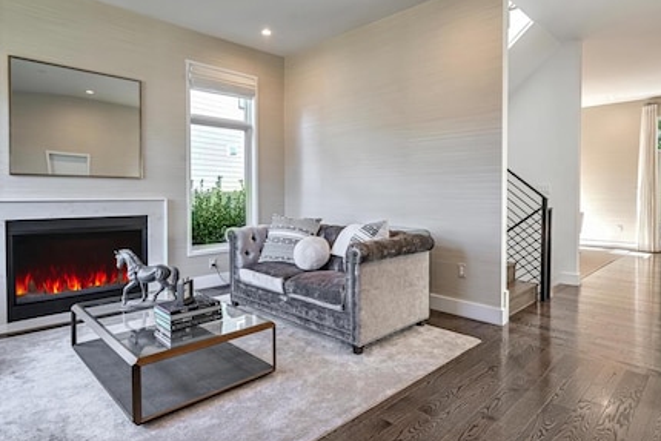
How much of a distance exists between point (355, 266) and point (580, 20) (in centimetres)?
396

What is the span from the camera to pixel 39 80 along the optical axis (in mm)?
3940

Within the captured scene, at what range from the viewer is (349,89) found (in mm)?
4741

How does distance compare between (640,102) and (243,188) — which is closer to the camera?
(243,188)

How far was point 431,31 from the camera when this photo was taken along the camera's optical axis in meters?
3.82

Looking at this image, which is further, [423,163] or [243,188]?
[243,188]

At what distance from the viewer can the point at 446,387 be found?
2.47 meters

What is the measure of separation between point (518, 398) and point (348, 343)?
4.09 ft

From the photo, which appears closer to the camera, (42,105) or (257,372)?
(257,372)

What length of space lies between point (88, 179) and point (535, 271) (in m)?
5.28

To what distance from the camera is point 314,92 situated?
5.24 meters

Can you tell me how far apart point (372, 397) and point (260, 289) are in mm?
1713

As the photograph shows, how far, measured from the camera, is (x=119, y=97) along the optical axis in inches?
173

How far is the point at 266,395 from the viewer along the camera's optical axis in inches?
96.6

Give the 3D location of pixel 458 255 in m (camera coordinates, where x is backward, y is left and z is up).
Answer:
(-3.79, -1.29, -0.34)

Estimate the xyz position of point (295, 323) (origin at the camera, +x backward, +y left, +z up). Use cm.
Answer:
(-349, 27, -88)

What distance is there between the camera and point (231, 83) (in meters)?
5.20

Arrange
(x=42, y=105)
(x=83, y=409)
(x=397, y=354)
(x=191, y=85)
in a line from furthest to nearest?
1. (x=191, y=85)
2. (x=42, y=105)
3. (x=397, y=354)
4. (x=83, y=409)

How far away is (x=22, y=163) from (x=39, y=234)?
0.67 m

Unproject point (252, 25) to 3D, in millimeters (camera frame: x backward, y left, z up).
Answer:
(-4628, 894, 2327)

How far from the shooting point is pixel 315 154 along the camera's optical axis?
5307 mm

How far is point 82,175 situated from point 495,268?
4197 mm

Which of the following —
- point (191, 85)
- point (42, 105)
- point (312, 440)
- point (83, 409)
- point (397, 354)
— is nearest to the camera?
point (312, 440)
